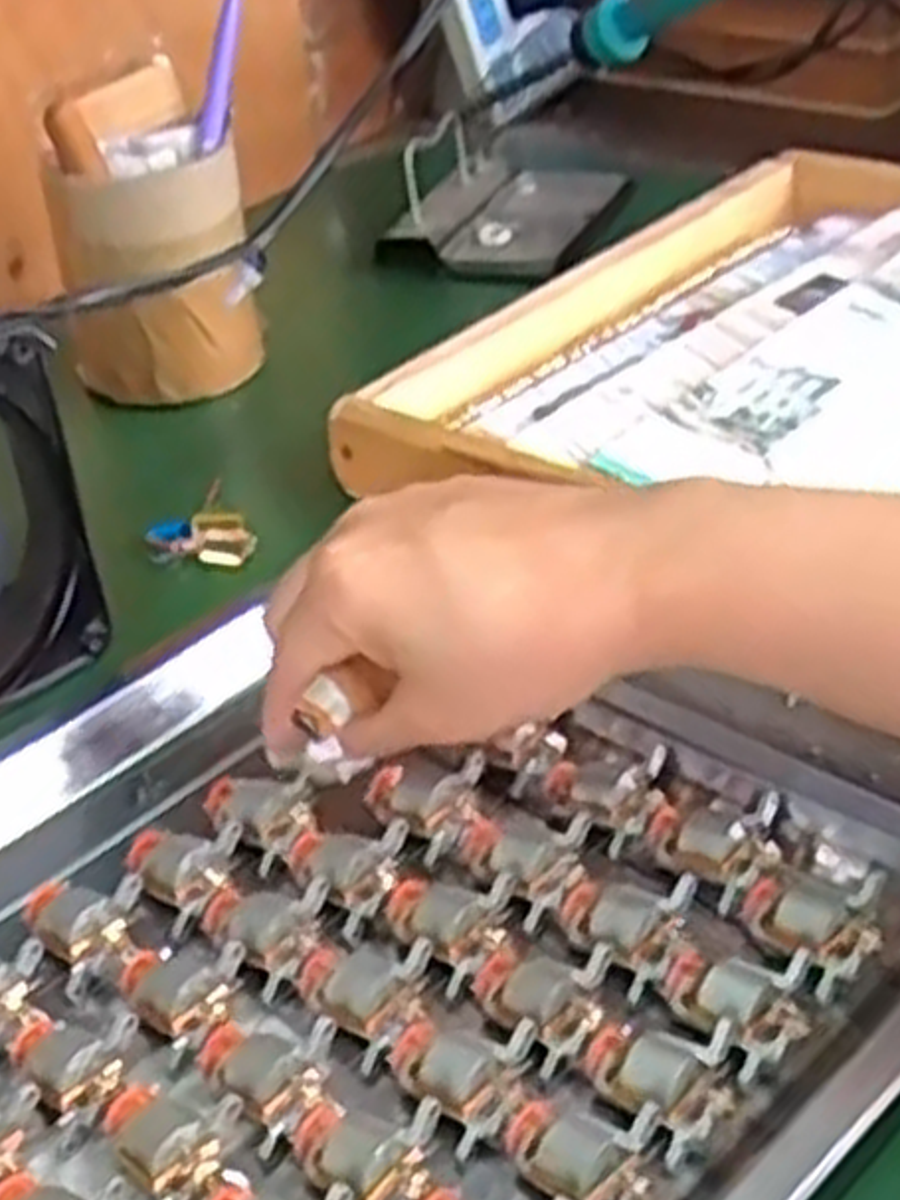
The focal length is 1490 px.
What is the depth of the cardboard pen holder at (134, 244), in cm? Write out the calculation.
Edges: (127, 70), (182, 406)
Real size ≈ 14.8 cm
Size in the image = √((182 − 127)² + (406 − 70)²) = 340 px
Distance = focal length × real size / size in the image = 1490 × 14.8 / 340 = 64.9 cm
